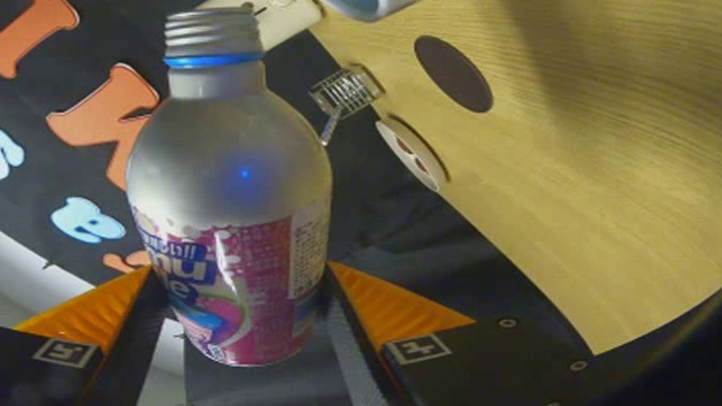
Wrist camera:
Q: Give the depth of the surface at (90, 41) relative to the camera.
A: Its depth is about 60.5 cm.
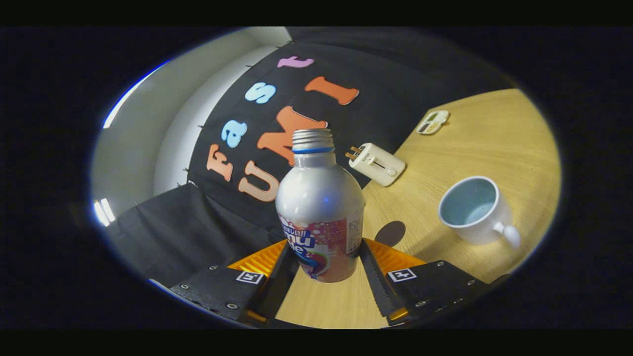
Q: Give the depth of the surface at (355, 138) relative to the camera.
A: Its depth is about 81.9 cm.
